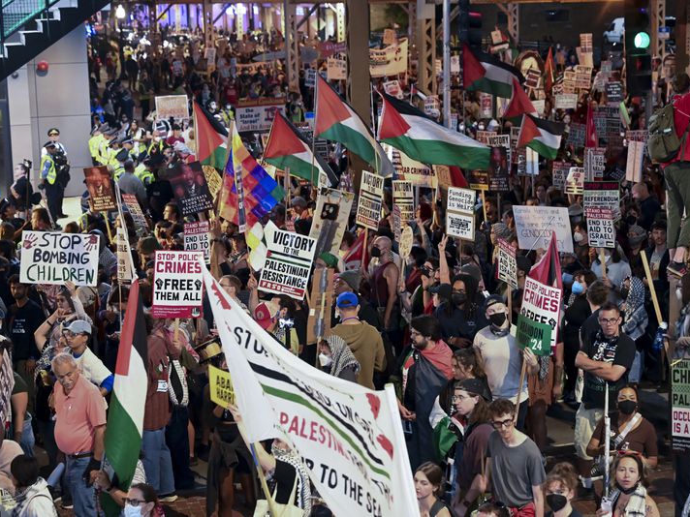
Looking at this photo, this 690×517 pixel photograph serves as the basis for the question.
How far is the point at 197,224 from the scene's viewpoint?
13683mm

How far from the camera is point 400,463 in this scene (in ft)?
17.0

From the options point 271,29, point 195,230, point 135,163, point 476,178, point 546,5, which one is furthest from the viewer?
point 271,29

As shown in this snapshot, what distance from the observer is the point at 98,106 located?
4115 cm

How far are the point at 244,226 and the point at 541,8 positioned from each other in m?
47.3

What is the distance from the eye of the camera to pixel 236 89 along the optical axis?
149 ft

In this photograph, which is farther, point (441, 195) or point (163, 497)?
point (441, 195)

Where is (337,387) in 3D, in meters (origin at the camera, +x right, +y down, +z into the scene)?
(-0.03, 0.55, 5.66)

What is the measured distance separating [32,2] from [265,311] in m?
17.5

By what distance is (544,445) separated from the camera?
37.1ft

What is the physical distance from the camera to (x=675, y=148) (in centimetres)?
1061

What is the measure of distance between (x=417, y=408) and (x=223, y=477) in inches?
61.3

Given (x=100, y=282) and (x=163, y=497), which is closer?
(x=163, y=497)

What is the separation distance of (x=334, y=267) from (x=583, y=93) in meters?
20.3

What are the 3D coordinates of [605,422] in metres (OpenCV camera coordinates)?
(1.72, 1.09, 8.82)

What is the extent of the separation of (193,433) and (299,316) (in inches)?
59.1

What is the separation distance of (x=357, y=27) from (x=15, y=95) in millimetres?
12888

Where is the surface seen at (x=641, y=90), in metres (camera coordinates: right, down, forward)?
(4.26, -2.42, 19.20)

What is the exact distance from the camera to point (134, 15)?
251 feet

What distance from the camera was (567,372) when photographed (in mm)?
13625

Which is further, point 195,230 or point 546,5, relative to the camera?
point 546,5

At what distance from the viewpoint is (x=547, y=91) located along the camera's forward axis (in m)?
32.0

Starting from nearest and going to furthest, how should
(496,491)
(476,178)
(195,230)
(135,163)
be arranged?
(496,491), (195,230), (476,178), (135,163)
